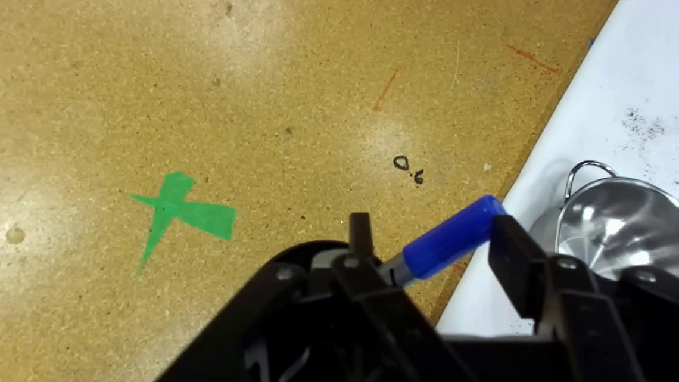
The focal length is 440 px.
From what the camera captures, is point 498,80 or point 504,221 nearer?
point 504,221

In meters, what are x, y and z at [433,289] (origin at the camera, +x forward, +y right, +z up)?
(0.314, 0.068, -0.071)

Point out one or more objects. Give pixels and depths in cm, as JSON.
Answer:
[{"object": "blue cap", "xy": [451, 238], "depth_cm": 16.5}]

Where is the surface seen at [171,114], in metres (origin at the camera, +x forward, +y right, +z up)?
(0.332, -0.126, 0.058)

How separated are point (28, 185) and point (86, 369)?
0.425 ft

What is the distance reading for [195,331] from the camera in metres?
0.282

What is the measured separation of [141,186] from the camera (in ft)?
1.020

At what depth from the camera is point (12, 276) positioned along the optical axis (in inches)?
11.12

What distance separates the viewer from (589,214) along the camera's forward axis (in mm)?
328

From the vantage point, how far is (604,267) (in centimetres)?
32.6

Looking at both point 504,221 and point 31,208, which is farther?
point 31,208

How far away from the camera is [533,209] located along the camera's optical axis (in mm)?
343

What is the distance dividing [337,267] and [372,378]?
0.040 m

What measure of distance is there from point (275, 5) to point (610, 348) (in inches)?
14.41

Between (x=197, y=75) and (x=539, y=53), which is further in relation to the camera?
(x=539, y=53)

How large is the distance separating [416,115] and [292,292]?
0.269 m

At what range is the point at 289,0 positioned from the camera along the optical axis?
379 millimetres

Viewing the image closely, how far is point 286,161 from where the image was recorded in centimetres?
33.0
